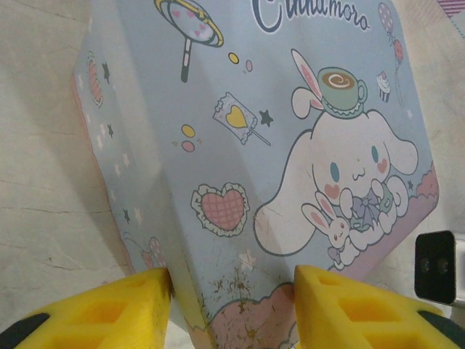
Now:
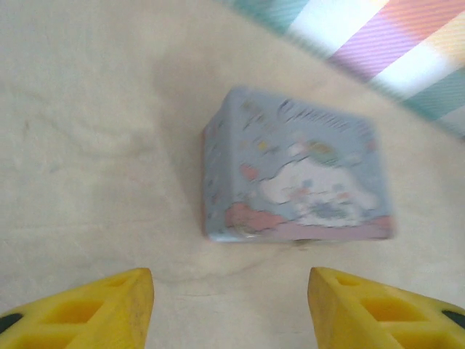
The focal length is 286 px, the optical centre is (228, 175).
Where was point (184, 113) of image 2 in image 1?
out of view
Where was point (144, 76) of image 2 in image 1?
out of view
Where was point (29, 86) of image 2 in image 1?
out of view
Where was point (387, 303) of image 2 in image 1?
on the gripper
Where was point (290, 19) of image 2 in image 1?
out of view
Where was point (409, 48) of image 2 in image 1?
out of view
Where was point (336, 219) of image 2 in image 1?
moved
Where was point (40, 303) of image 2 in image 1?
on the gripper
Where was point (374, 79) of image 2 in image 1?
out of view
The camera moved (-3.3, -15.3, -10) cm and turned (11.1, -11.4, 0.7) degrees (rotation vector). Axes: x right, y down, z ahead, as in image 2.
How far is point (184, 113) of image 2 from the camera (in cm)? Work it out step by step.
Same point in image 1: out of view, so can't triangulate
Depth by eye ≈ 30.1 cm
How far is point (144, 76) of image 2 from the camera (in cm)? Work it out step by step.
Same point in image 1: out of view, so can't triangulate
Depth by eye ≈ 29.5 cm
